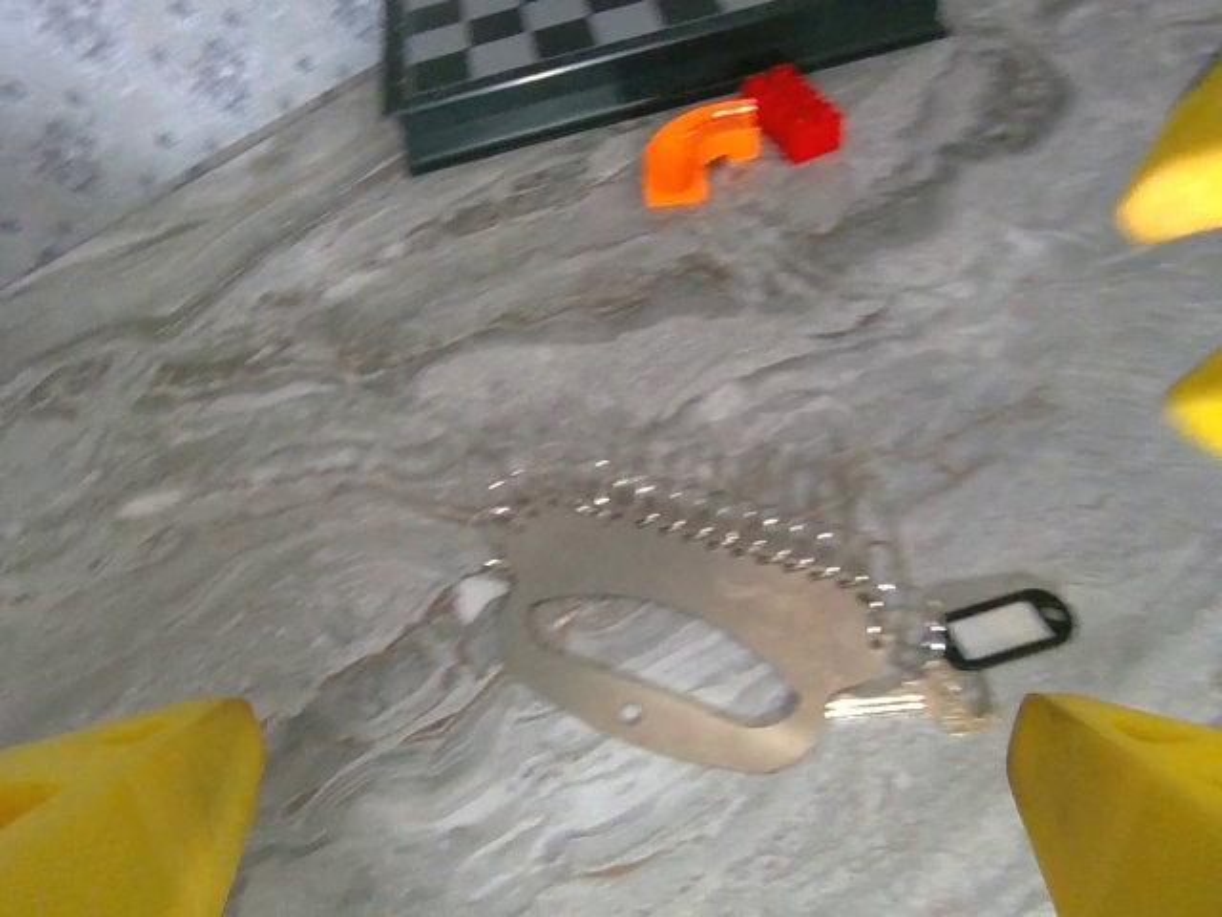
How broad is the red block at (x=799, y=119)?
around 0.04 meters
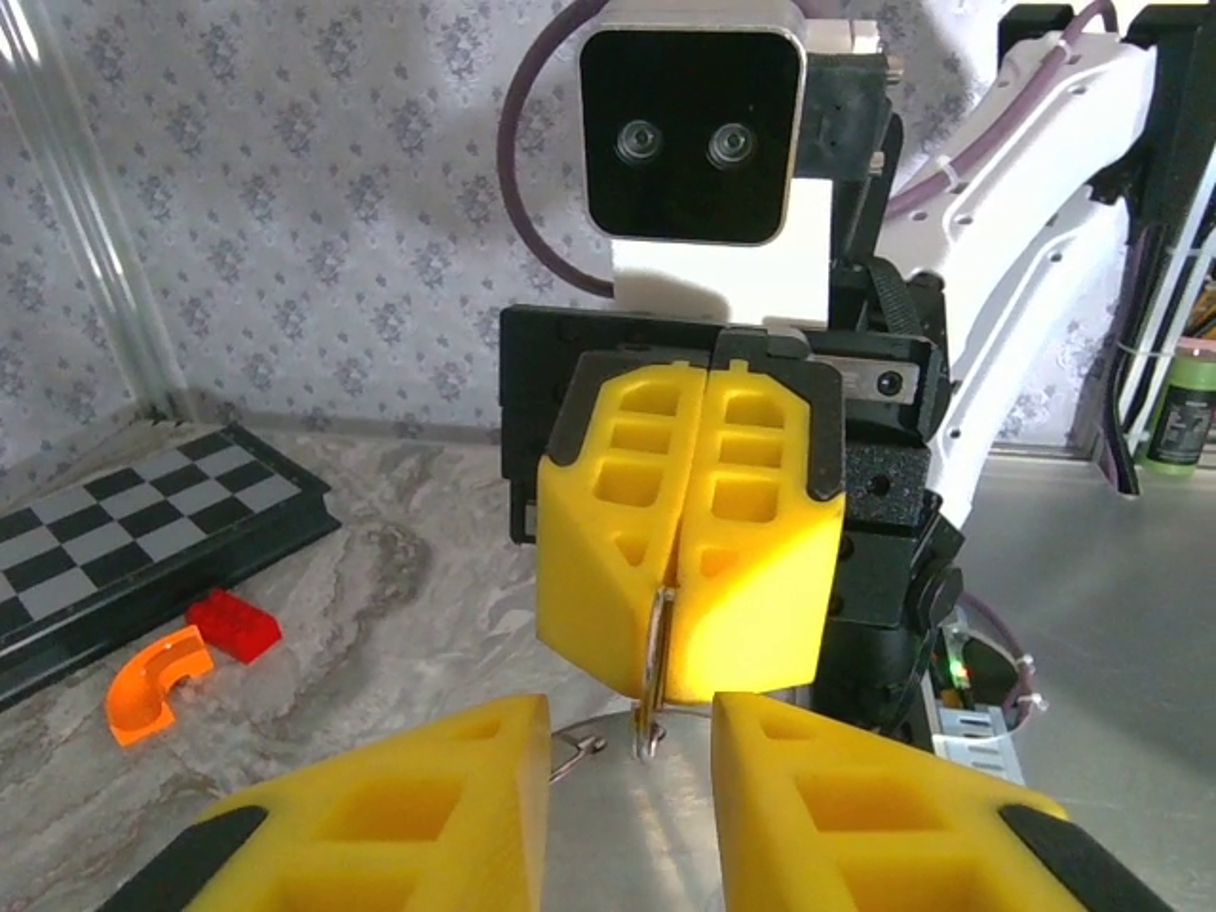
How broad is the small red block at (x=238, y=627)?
around 0.04 meters
